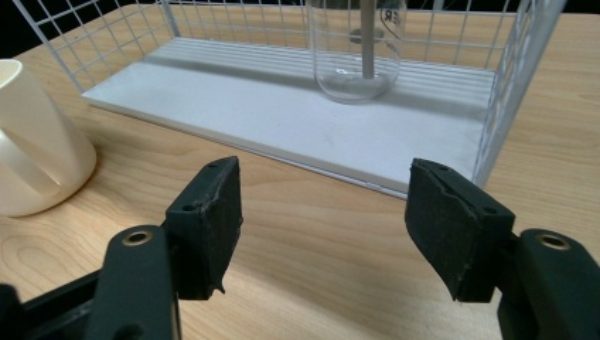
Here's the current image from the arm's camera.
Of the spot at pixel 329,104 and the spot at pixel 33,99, the spot at pixel 33,99 is higher.
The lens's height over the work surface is 16.5 cm.
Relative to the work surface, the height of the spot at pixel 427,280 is 0.0 cm.
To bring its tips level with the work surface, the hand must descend 8.0 cm.
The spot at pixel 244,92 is 1.7 cm above the work surface.
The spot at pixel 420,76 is 1.6 cm above the work surface.
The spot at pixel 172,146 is 0.0 cm above the work surface.
